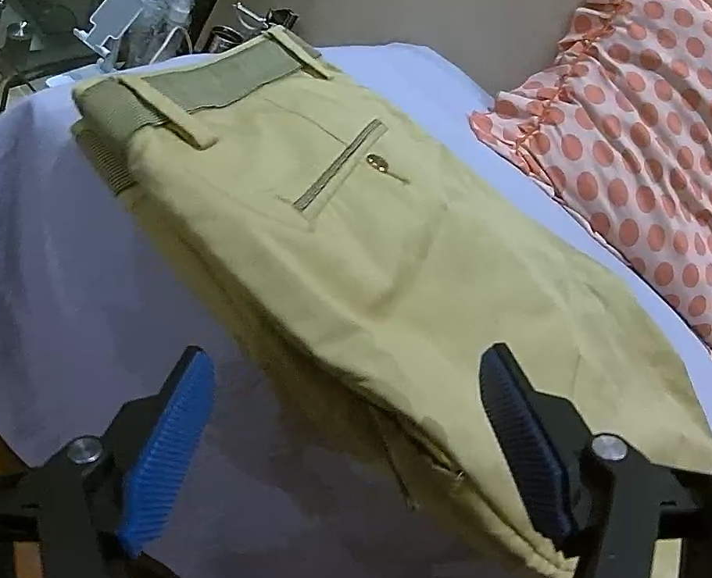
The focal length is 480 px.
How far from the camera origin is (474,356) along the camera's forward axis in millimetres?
190

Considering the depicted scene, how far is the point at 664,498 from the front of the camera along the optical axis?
0.065 meters

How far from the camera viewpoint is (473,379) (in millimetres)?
179

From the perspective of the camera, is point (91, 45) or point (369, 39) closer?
point (91, 45)

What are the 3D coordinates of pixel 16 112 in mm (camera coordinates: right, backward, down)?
(-153, -164, -75)

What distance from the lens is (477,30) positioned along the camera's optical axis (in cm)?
62.4

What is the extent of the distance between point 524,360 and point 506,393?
12.1 centimetres

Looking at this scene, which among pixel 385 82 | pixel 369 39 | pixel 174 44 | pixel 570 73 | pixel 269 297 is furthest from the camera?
pixel 369 39

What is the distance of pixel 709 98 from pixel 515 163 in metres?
0.303

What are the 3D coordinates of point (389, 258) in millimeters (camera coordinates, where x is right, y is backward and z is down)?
(13, -191, -12)

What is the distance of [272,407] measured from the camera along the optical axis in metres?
0.174

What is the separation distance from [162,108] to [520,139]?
1.385 feet

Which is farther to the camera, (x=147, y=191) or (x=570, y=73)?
(x=570, y=73)

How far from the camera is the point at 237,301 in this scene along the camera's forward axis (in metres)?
0.152

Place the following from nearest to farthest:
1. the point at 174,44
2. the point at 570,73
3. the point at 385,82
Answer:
1. the point at 385,82
2. the point at 570,73
3. the point at 174,44

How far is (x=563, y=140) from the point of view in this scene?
1.536 ft

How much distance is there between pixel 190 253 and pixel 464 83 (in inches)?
20.87

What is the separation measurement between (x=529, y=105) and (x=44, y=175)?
19.98 inches

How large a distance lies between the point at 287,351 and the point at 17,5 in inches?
39.45

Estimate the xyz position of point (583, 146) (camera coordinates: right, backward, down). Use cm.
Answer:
(24.9, -46.3, -15.0)

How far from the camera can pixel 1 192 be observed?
0.573 feet

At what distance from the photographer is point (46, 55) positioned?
60.9 centimetres

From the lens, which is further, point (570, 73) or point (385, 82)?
point (570, 73)
